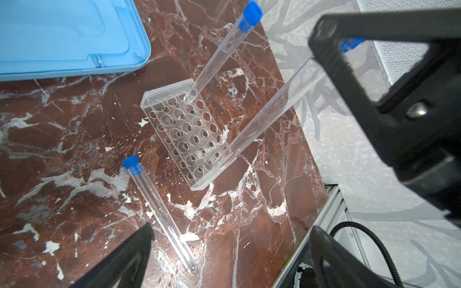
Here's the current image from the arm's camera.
Please say whether the blue cap @ (252, 12) appears left or right of the outer test tube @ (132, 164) in the photo.
a: right b: left
a
Does a forward move of 20 centimeters leave the gripper's fingertips short of the blue cap @ (252, 12)?
a: Yes b: No
b
Direction in the image for moving the outer test tube to the blue cap @ (252, 12)? Select up or down.
a: down b: up
b
